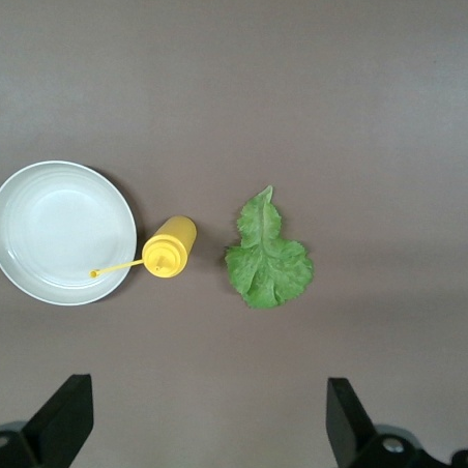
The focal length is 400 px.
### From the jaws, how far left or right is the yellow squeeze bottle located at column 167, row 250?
Left: 0.062 m

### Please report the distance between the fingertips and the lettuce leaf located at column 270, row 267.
Roughly 0.396 m

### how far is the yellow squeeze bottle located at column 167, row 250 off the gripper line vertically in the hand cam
Up: 0.021 m

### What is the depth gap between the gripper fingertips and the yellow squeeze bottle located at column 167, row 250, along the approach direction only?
Roughly 0.255 m

